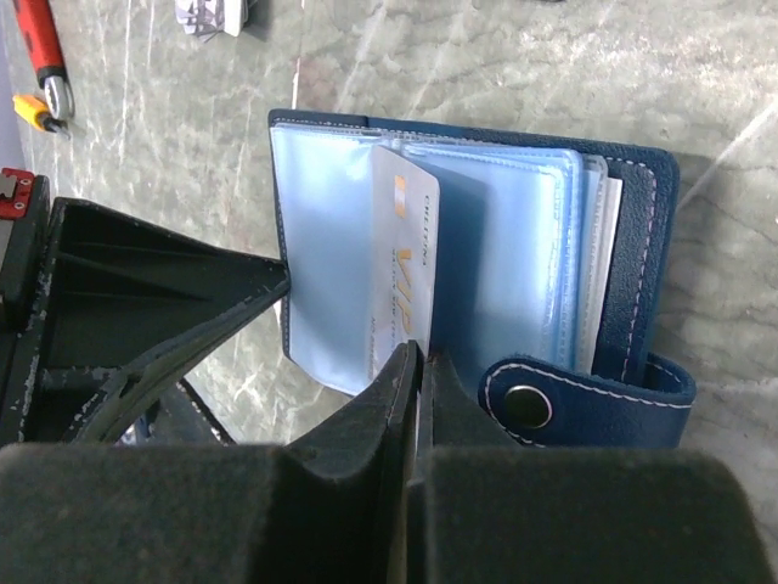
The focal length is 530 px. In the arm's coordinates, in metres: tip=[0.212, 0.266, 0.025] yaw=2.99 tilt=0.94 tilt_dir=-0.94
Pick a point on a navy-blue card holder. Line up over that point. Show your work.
Navy-blue card holder: pixel (643, 231)
Where the gripper would land: (464, 340)
Offset right in the picture ≈ 0.056 m
Offset up in the picture ≈ 0.040 m
Picture right, in the arm's axes = (cos(yaw), sin(yaw)) = (cos(2.99), sin(2.99)) = (-0.989, 0.151)
Picture up, in the arm's axes = (-sin(yaw), cos(yaw)) = (-0.151, -0.989)
Move = offset right × picture right + offset up × picture up = 0.056 × (-0.989, 0.151) + 0.040 × (-0.151, -0.989) = (-0.061, -0.031) m
Target = tip + move = (0.212, 0.266) + (-0.061, -0.031) = (0.151, 0.235) m
Length of the move = √((-0.061)² + (-0.031)²) = 0.068 m
Lined up to begin with (within 0.02 m)? 0.068 ≥ 0.02, so no
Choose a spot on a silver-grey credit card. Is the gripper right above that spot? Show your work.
Silver-grey credit card: pixel (405, 262)
Where the gripper would land: (464, 340)
Offset right in the picture ≈ -0.010 m
Offset up in the picture ≈ 0.025 m
Picture right, in the arm's axes = (cos(yaw), sin(yaw)) = (cos(2.99), sin(2.99)) = (-0.989, 0.151)
Picture up, in the arm's axes = (-sin(yaw), cos(yaw)) = (-0.151, -0.989)
Move = offset right × picture right + offset up × picture up = -0.010 × (-0.989, 0.151) + 0.025 × (-0.151, -0.989) = (0.006, -0.026) m
Target = tip + move = (0.212, 0.266) + (0.006, -0.026) = (0.218, 0.240) m
Length of the move = √(0.006² + (-0.026)²) = 0.027 m
Lined up (within 0.02 m)? 0.027 ≥ 0.02, so no
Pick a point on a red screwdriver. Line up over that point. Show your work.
Red screwdriver: pixel (41, 49)
Where the gripper would land: (464, 340)
Offset right in the picture ≈ -0.393 m
Offset up in the picture ≈ 0.126 m
Picture right, in the arm's axes = (cos(yaw), sin(yaw)) = (cos(2.99), sin(2.99)) = (-0.989, 0.151)
Picture up, in the arm's axes = (-sin(yaw), cos(yaw)) = (-0.151, -0.989)
Move = offset right × picture right + offset up × picture up = -0.393 × (-0.989, 0.151) + 0.126 × (-0.151, -0.989) = (0.370, -0.184) m
Target = tip + move = (0.212, 0.266) + (0.370, -0.184) = (0.582, 0.082) m
Length of the move = √(0.370² + (-0.184)²) = 0.413 m
Lined up to begin with (within 0.02 m)? 0.413 ≥ 0.02, so no
